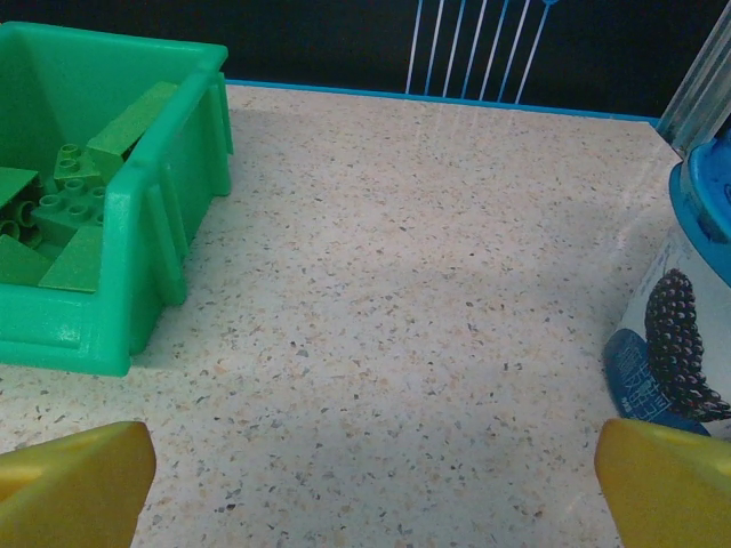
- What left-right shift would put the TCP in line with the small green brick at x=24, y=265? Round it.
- About 0.15 metres to the left, I think.
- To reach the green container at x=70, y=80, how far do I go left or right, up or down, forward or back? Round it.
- 0.17 metres to the left, 0.06 metres up and 0.21 metres forward in the hand's frame.
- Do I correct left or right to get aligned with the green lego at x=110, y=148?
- Should be left.
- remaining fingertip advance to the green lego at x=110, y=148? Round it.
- Roughly 0.15 metres ahead of the tips.
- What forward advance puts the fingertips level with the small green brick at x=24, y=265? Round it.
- Still 0.11 metres.
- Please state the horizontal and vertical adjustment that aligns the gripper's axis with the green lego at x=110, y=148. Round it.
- To line the gripper up with the green lego at x=110, y=148 in its own frame, it should move 0.13 metres to the left and 0.03 metres up.
